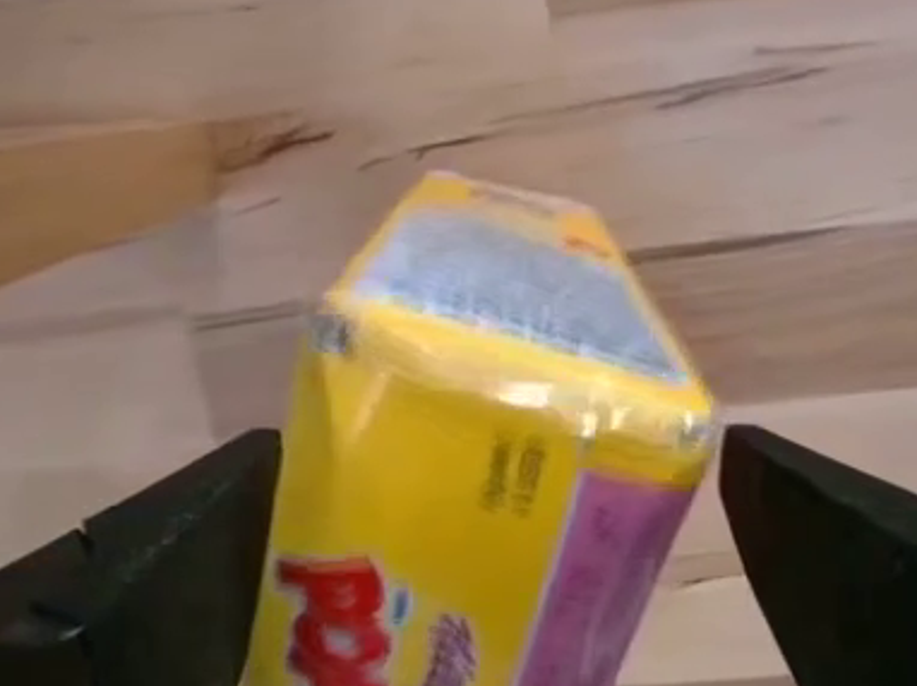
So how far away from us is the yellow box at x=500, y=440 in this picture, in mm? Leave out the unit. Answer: 73
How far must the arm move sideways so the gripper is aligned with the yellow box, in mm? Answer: left 5
